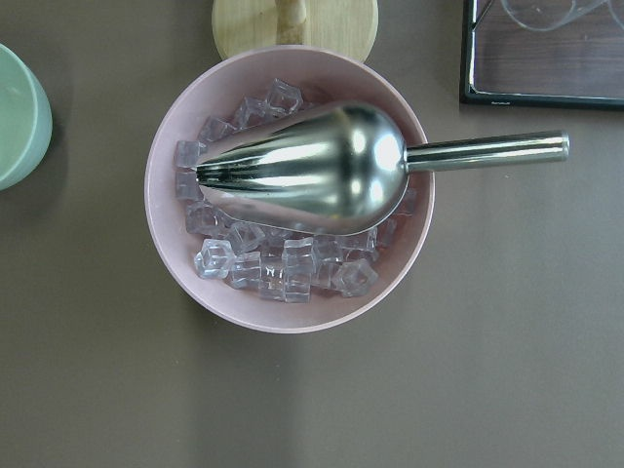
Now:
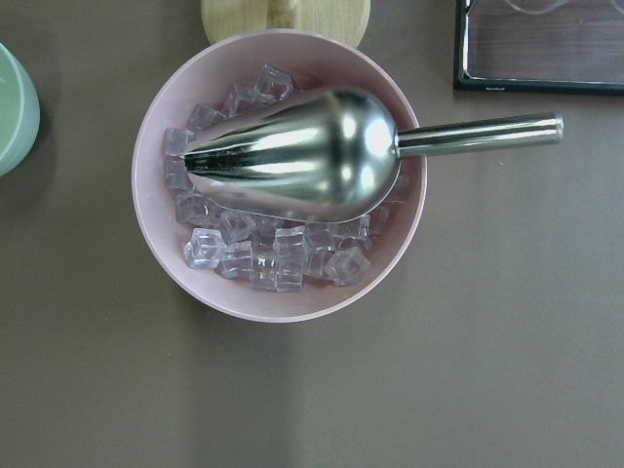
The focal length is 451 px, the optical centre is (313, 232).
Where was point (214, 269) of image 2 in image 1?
[223, 279]
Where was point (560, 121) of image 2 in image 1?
[566, 139]
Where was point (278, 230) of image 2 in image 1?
[287, 241]
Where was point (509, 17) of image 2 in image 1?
[515, 32]
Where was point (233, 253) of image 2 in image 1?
[242, 264]
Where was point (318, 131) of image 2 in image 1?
[328, 145]
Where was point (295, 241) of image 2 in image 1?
[304, 252]
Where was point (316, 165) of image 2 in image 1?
[326, 178]
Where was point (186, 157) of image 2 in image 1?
[198, 169]
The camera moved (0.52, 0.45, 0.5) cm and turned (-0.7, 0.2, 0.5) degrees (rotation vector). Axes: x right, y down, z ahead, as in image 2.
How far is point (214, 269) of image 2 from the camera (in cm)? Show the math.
Match in image 1: (223, 279)
Lens distortion: small
With the camera's turn undone = (223, 279) rotated by (0.7, -0.2, -0.5) degrees = (222, 274)
Shift in x = 222 - 214 = 8 px, too small to triangulate
Depth ≈ 34.6 cm
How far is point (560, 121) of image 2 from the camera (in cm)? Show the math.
Match in image 1: (566, 139)
Lens distortion: small
With the camera's turn undone = (566, 139) rotated by (0.7, -0.2, -0.5) degrees = (564, 131)
Shift in y = 131 - 121 = 10 px
Pixels from centre = 131 - 232 = -101 px
Depth = (focal length · move down - pixels from centre · move ahead) / shift = (451 · 0.45 - (-101) · 0.5) / 10 = (202.95 - (-50.5)) / 10 = 253.45 / 10 = 25.3 cm
